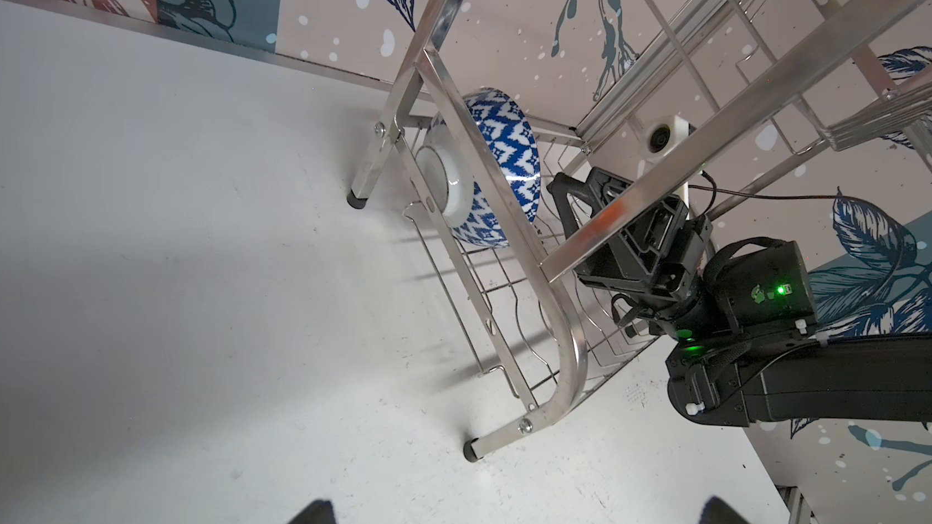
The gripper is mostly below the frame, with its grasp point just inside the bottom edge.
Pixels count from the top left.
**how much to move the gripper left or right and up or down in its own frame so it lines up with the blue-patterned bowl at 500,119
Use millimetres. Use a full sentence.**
The sideways and vertical offset from the gripper's axis to the blue-patterned bowl at 500,119 is 6 millimeters to the left and 77 millimeters up.

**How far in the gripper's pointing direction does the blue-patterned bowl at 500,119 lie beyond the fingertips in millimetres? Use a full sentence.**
Along where the gripper points, the separation between its tips and the blue-patterned bowl at 500,119 is 228 millimeters.

